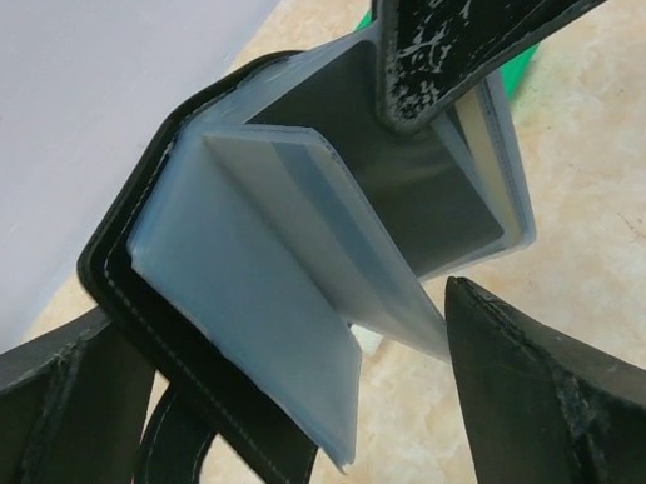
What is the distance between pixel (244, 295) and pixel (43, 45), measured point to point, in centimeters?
Looks like 65.0 cm.

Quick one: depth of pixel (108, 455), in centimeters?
The camera is 10.5 cm from pixel (108, 455).

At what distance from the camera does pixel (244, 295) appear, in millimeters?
That's 132 mm.

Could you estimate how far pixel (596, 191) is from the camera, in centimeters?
Depth: 44.1 cm.

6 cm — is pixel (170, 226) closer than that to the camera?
Nope.

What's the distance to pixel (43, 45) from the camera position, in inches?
About 25.1 in from the camera.

